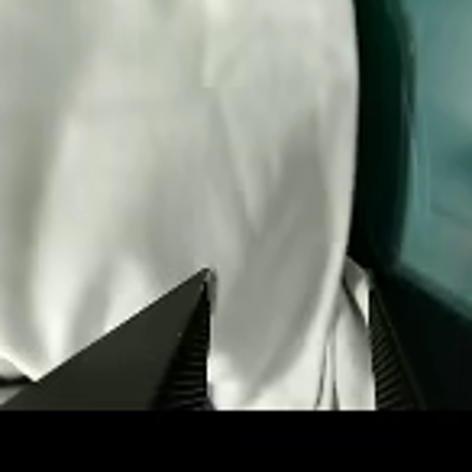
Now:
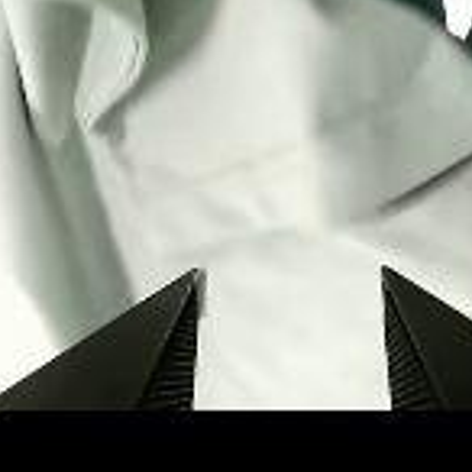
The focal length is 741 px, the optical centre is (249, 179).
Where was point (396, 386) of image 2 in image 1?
on the gripper
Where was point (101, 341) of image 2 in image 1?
on the gripper
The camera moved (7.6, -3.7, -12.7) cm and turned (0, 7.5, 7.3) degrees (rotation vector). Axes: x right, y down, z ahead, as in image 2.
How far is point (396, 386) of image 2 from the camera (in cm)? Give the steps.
Same point in image 1: it moves with the camera, so can't triangulate
Estimated depth ≈ 15.1 cm
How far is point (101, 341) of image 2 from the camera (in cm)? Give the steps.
Same point in image 1: it moves with the camera, so can't triangulate
Estimated depth ≈ 12.8 cm
